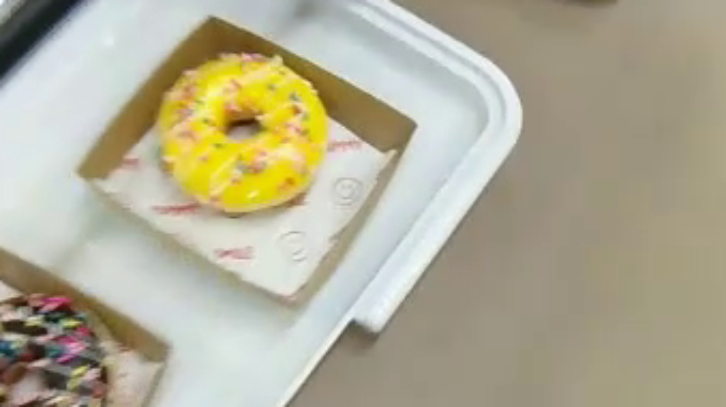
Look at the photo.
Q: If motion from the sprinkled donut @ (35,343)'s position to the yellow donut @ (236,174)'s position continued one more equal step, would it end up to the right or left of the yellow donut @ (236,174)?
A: right
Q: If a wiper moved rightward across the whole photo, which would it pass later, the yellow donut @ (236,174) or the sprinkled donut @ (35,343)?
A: the yellow donut
